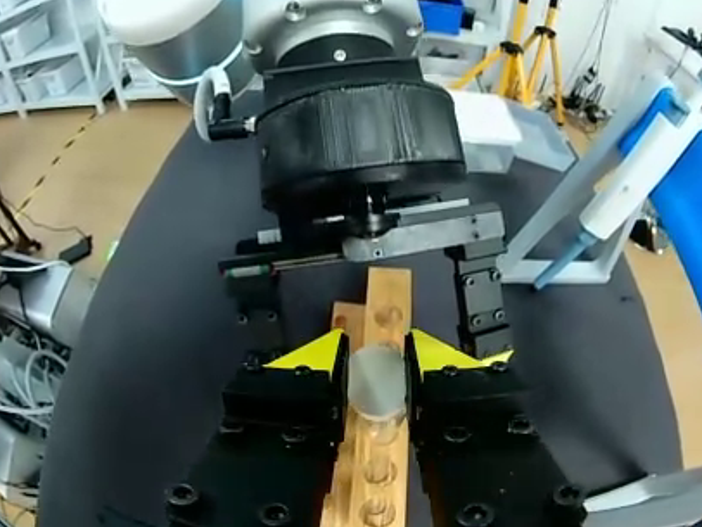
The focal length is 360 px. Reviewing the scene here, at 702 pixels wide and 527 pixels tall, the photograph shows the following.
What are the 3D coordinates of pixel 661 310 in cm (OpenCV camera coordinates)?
(134.8, 28.2, 117.7)

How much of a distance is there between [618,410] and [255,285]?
1.247ft

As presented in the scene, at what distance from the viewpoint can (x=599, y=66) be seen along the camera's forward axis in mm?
1832

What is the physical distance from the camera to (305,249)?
0.534 feet

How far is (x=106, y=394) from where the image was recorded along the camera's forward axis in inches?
12.16

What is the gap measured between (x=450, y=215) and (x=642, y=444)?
363 millimetres

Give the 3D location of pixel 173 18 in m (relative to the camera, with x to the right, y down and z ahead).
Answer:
(-0.101, -0.127, 0.149)

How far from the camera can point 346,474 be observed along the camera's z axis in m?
0.268

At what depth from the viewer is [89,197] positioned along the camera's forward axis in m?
1.514

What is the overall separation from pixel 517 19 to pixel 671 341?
1592 millimetres

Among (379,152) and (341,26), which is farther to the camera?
(341,26)

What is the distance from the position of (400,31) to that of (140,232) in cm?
42.7

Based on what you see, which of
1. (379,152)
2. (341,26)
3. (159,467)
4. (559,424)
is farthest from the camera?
(559,424)

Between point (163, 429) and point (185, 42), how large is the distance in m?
0.330

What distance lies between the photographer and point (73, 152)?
5.688 feet

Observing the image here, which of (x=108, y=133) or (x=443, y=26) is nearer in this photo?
(x=443, y=26)

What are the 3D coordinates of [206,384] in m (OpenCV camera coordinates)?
(-0.142, 0.124, 0.329)

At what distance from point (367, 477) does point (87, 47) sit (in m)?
2.912

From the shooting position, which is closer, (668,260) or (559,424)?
(559,424)

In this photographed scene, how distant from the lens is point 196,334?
359 millimetres

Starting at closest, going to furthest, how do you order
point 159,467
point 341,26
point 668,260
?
point 341,26 < point 159,467 < point 668,260

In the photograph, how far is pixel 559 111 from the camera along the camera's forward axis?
1.824 m

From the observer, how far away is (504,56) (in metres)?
1.377
